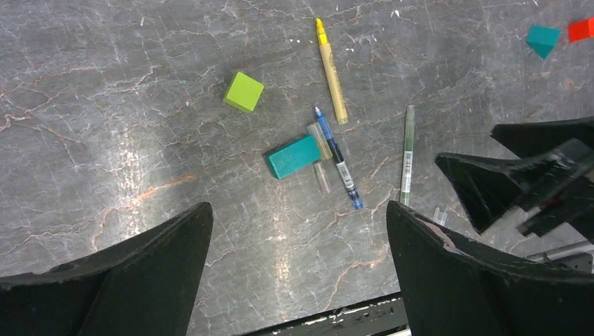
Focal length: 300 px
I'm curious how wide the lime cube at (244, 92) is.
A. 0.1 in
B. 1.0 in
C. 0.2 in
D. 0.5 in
B

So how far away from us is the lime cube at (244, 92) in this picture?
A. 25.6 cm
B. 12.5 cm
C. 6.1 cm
A

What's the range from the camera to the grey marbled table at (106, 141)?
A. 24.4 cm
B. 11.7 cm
A

